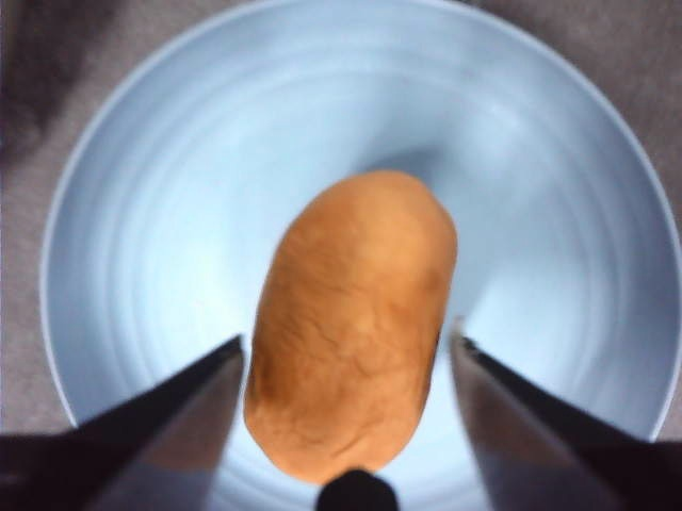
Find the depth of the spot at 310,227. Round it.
12 centimeters
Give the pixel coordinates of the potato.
352,331
